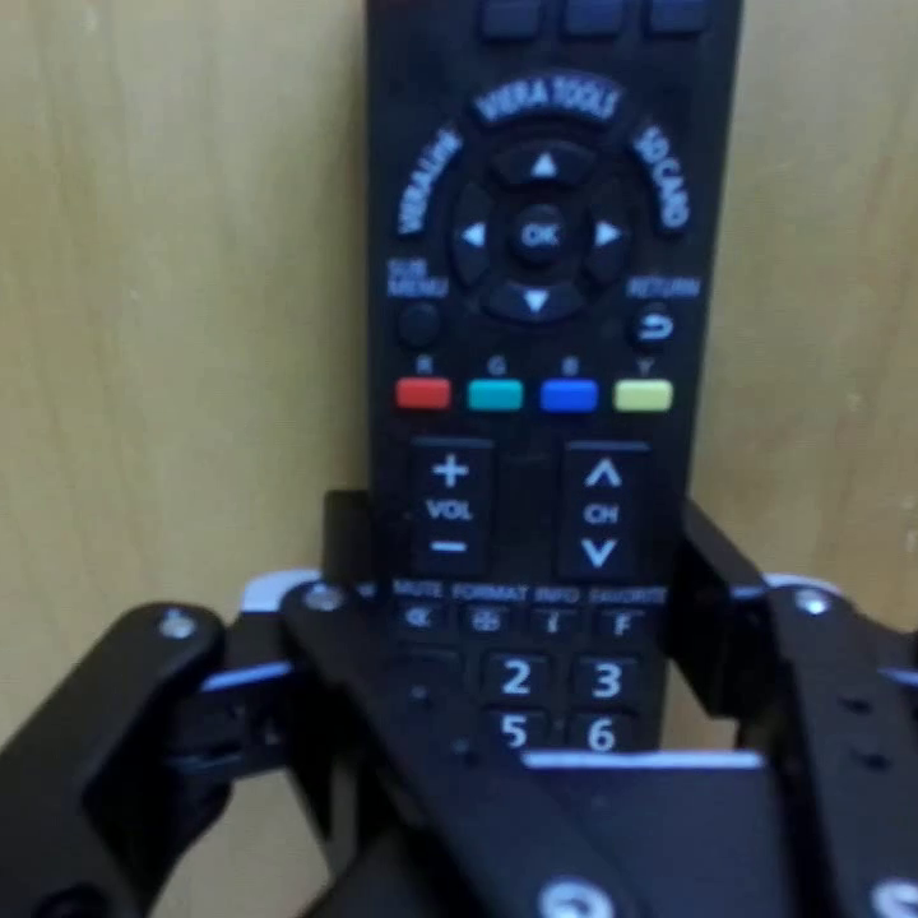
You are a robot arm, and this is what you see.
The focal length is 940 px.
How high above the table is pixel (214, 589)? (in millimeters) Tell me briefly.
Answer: Relative to the table, the height of pixel (214, 589) is 0 millimeters.
